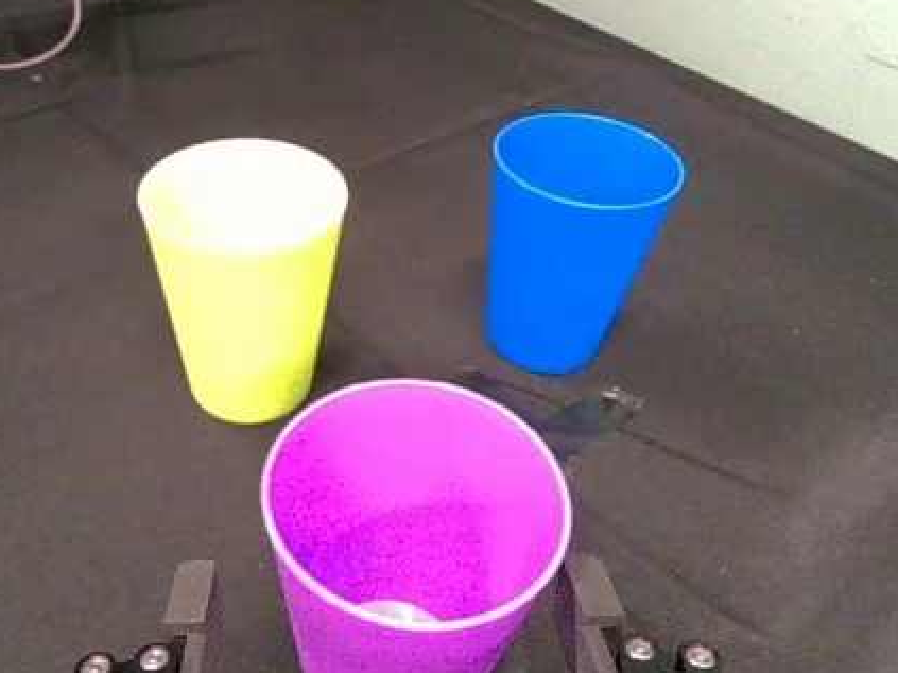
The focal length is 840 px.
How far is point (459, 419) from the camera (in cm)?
19.8
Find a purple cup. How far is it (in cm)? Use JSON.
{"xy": [415, 506], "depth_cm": 21.7}
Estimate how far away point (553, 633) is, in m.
0.238
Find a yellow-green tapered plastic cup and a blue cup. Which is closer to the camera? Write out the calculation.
Yellow-green tapered plastic cup: at (245, 215), depth ≈ 28.5 cm
Blue cup: at (584, 183), depth ≈ 31.8 cm
Compare the depths: 28.5 < 31.8
Answer: yellow-green tapered plastic cup
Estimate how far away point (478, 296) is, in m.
0.354
